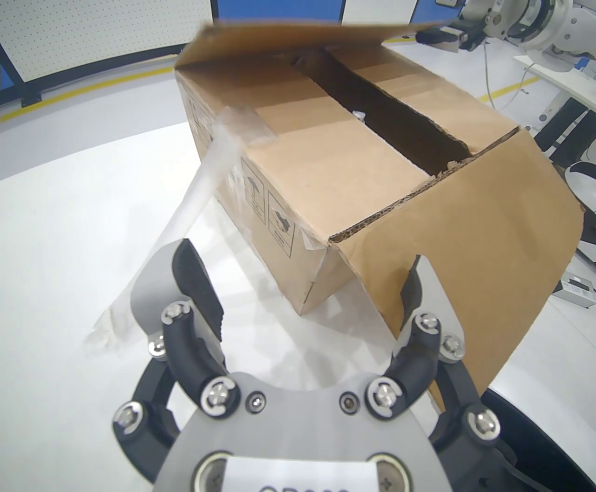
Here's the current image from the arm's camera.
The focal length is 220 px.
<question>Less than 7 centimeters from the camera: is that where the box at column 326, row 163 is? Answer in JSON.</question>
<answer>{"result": false}</answer>
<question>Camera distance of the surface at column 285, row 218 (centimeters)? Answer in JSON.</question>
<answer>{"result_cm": 15.5}</answer>
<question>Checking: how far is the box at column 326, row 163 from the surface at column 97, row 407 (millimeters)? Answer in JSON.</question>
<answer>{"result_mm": 298}</answer>
